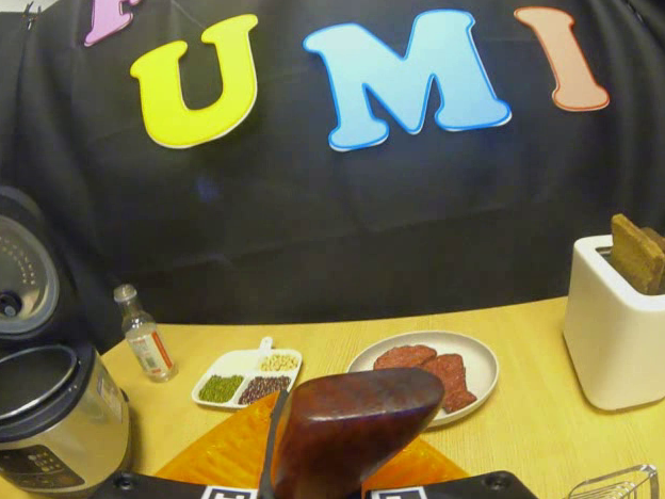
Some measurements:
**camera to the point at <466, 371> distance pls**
41.3 cm

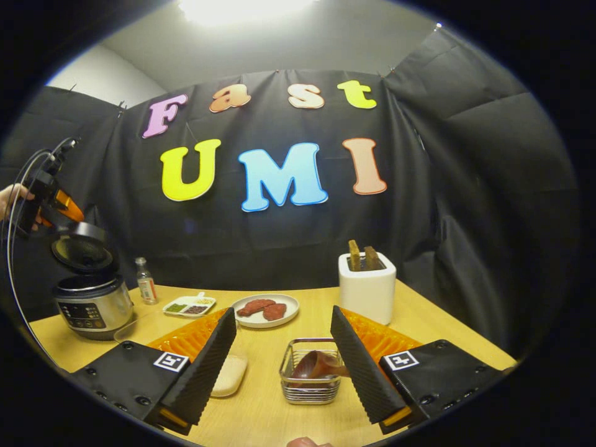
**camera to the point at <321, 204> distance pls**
80.6 cm

